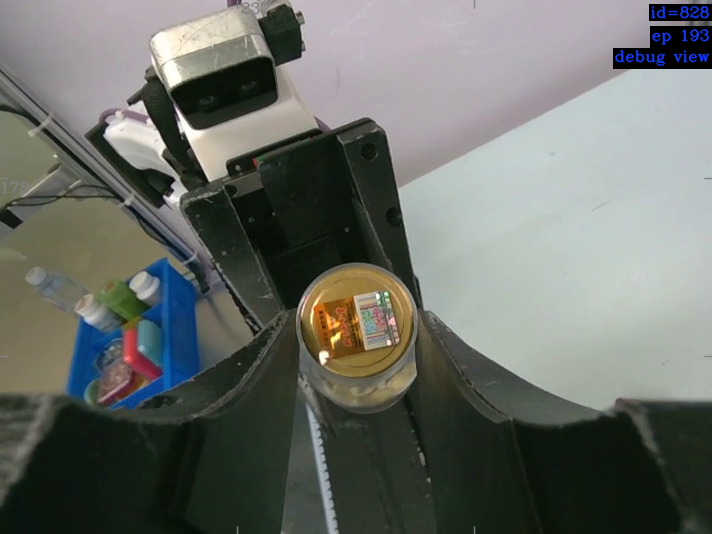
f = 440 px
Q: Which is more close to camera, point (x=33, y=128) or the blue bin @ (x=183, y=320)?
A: point (x=33, y=128)
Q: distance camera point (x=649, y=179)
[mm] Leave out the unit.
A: 603
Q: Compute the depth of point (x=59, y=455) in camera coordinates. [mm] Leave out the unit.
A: 36
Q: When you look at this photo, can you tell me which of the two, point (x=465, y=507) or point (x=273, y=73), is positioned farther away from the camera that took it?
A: point (x=273, y=73)
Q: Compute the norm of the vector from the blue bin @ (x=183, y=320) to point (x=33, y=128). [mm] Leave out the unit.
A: 356
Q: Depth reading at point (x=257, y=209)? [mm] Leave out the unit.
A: 217
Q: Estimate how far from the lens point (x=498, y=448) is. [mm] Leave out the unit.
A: 61
